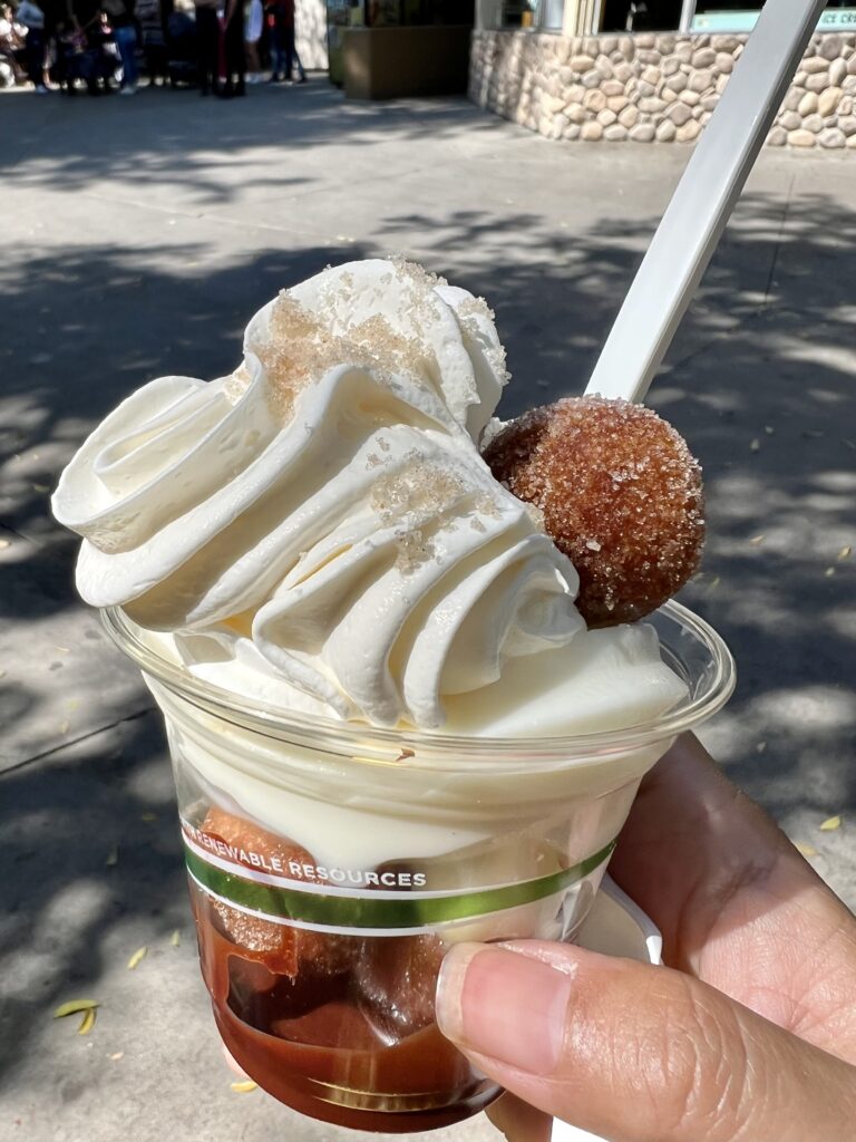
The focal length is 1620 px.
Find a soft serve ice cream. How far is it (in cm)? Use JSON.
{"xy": [348, 678], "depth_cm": 23.0}
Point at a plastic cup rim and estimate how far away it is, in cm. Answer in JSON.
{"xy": [439, 743], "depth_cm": 23.0}
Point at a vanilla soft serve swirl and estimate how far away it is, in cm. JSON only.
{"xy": [337, 516], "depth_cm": 23.5}
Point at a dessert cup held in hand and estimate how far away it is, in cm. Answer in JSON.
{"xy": [388, 872], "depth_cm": 24.4}
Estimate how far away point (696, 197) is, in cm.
29.2
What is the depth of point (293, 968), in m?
0.259
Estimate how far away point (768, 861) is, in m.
0.337
